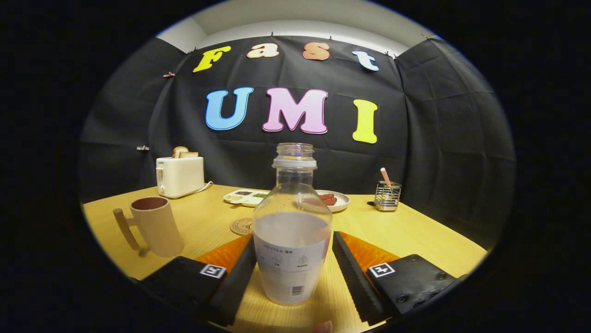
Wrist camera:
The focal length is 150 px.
Measured from the camera, pixel <384, 233> is 292 mm away.
Measured point to point, the bottle at <292, 236> and the divided tray at <247, 197> are 398 mm apart.
The divided tray at <247, 197> and the round coaster at <242, 226> differ in depth, and the closer of them is the round coaster.
The camera depth at the bottle at <292, 236> is 98 mm.
The 3D distance between the cream toaster at <180, 175> and pixel <345, 196> comes to 617 mm.
Looking at the pale wooden tabletop at <415, 231> and the cream toaster at <180, 175>, the one further back is the cream toaster.
